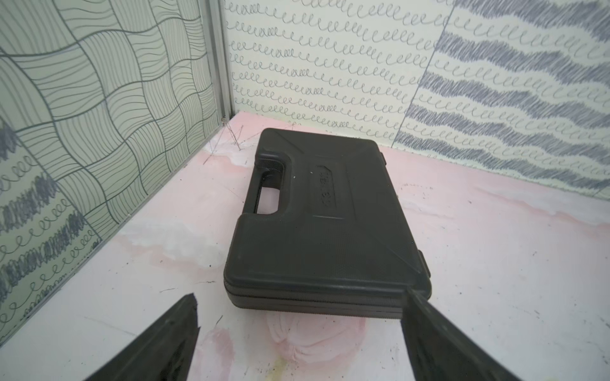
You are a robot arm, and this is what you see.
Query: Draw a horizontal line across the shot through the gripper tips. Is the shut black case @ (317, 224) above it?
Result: yes
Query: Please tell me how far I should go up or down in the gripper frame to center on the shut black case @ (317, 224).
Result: 0.042 metres down
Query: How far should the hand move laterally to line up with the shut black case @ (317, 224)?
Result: 0.017 metres to the right
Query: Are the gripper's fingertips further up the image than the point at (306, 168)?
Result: no
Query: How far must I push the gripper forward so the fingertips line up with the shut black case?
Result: about 0.113 metres
